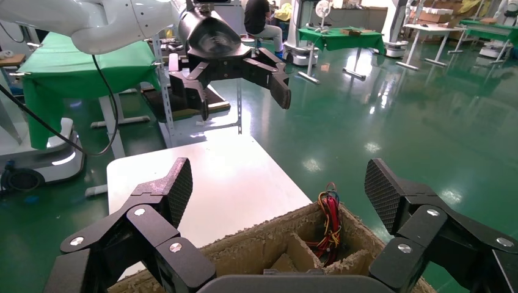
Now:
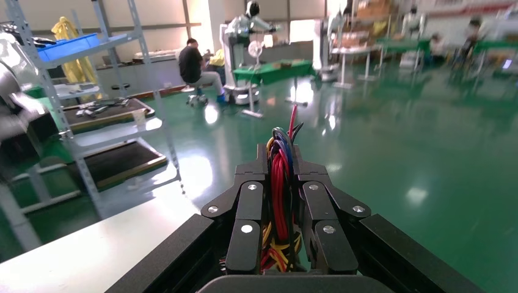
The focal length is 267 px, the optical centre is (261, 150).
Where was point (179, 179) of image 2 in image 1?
[239, 125]
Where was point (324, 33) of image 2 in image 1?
[402, 3]
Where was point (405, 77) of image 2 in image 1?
[481, 69]
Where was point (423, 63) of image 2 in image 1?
[508, 56]
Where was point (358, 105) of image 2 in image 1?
[417, 89]
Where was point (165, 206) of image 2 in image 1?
[239, 145]
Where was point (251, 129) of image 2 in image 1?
[303, 92]
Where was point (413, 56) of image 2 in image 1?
[498, 46]
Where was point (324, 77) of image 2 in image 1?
[389, 52]
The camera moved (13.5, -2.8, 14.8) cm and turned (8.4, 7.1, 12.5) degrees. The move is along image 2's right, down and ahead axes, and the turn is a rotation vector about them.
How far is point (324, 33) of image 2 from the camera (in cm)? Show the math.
Match in image 1: (402, 3)
Lens distortion: small
With the camera's turn undone = (402, 3) rotated by (-8.4, -7.1, -12.5) degrees = (328, 36)
Parallax in x = 328 - 324 = 4 px, too small to triangulate
Depth: about 558.9 cm
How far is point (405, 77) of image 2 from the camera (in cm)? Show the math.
Match in image 1: (481, 69)
Lens distortion: small
With the camera's turn undone = (481, 69) rotated by (-8.4, -7.1, -12.5) degrees = (408, 78)
Parallax in x = 408 - 405 = 3 px, too small to triangulate
Depth: about 541.5 cm
